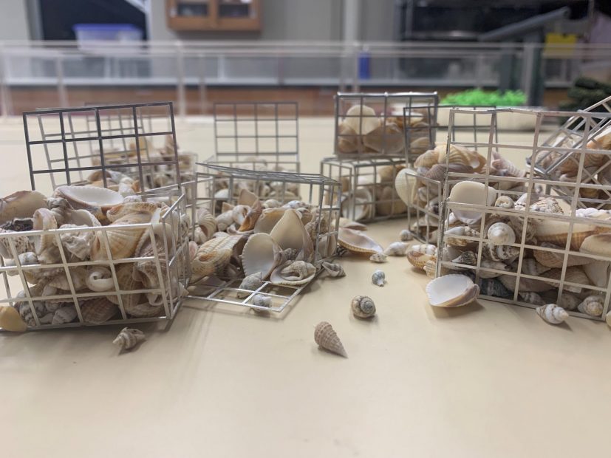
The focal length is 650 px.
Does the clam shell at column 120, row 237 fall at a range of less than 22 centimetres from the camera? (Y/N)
N.
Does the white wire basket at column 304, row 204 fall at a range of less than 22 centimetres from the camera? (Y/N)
N.
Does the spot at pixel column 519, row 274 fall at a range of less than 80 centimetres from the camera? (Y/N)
Y.
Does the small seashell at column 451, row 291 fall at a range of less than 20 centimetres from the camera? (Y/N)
N.
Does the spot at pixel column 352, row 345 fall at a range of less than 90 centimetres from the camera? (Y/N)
Y.
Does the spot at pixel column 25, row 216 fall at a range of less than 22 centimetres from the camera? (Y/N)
N.
